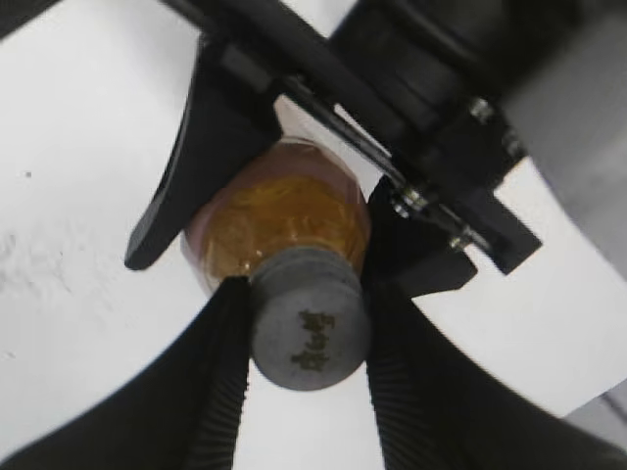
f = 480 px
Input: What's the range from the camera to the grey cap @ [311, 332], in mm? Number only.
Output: 103
